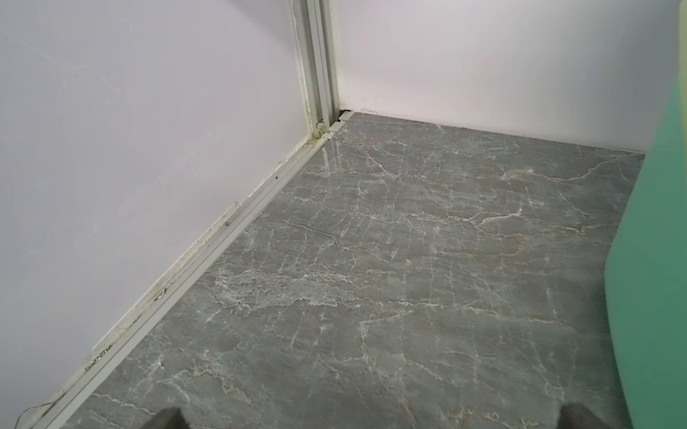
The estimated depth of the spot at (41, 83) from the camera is 243 millimeters.
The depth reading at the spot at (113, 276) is 304 millimeters.
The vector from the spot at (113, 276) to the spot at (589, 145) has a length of 463 millimeters.
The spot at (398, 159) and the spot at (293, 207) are 121 millimeters apart.
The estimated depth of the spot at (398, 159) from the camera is 384 millimeters.
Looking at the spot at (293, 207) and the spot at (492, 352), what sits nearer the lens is the spot at (492, 352).
